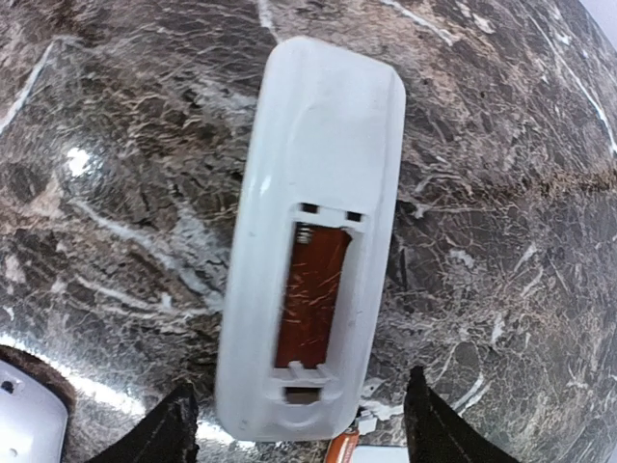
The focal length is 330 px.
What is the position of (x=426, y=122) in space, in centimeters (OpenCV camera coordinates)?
(5.3, -4.6, 12.7)

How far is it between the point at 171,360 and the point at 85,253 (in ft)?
0.152

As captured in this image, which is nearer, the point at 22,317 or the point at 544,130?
the point at 22,317

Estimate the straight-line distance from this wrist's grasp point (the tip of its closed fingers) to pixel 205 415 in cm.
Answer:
3.9

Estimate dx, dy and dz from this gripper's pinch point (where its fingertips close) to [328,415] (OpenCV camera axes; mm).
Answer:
(9, 6, 0)

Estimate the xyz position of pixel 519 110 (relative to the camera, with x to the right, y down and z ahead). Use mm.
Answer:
(119, -66, 144)

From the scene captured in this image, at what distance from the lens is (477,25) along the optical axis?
13.8cm

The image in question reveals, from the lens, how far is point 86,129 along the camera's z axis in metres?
0.093

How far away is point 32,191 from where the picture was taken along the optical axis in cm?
8.8

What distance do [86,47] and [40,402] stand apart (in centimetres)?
12.7

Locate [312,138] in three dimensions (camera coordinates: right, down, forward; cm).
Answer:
(0.4, -2.6, 9.0)

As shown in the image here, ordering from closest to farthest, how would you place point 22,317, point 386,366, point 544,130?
point 22,317 → point 386,366 → point 544,130

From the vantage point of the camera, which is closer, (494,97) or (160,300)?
(160,300)

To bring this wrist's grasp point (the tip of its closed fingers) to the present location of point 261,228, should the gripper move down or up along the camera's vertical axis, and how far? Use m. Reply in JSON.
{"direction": "up", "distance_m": 0.053}

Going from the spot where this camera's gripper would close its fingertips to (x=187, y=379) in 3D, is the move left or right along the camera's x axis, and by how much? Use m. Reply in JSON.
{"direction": "left", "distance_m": 0.039}

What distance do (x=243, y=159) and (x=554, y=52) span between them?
0.228 m

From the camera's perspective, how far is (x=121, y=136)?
0.317 ft

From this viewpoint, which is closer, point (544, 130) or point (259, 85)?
point (259, 85)

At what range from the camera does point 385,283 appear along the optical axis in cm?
12.2

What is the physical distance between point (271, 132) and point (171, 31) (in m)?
0.062

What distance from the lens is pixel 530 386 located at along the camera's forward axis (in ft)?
0.494

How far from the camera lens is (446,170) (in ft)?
0.424

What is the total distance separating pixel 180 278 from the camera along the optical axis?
103mm

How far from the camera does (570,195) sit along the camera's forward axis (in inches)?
6.22

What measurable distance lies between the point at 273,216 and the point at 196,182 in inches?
1.32

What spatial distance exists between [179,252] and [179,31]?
80 millimetres

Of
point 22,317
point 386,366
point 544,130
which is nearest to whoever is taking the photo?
point 22,317
